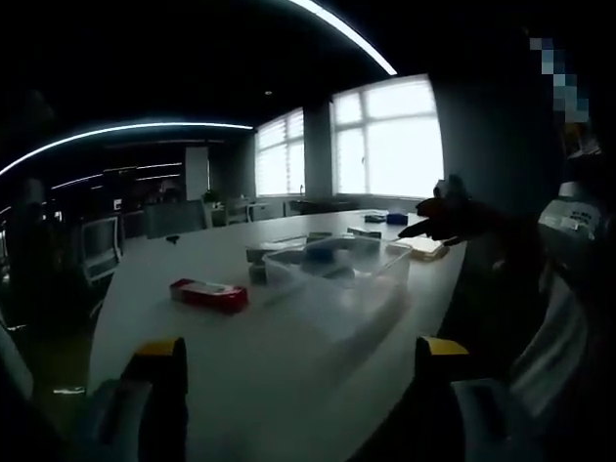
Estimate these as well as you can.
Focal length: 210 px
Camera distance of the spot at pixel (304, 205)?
~3.42 m
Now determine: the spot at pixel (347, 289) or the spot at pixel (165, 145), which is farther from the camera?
the spot at pixel (165, 145)
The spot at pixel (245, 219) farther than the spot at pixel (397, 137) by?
~1.30 m
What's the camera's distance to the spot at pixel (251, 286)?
~0.37 m
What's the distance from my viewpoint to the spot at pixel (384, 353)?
~0.19 m
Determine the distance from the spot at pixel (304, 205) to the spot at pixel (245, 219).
~1.12 m
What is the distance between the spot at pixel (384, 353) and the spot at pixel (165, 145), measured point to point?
~6.26 m
